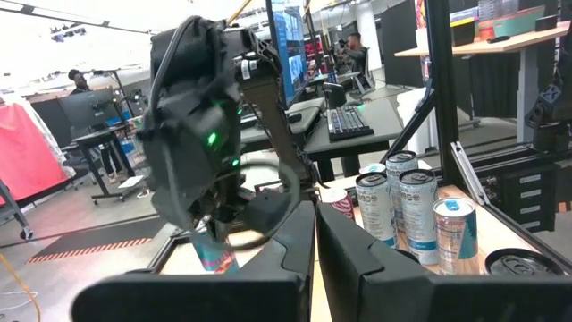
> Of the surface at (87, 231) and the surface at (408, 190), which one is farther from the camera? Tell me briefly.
Looks like the surface at (87, 231).
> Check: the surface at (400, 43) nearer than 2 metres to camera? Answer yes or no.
no
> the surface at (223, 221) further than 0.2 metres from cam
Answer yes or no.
yes
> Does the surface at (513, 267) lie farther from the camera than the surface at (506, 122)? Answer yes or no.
no
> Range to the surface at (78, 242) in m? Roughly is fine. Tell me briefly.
Its depth is about 3.1 metres.
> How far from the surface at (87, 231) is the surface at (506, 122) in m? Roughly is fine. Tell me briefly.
Around 4.9 metres.
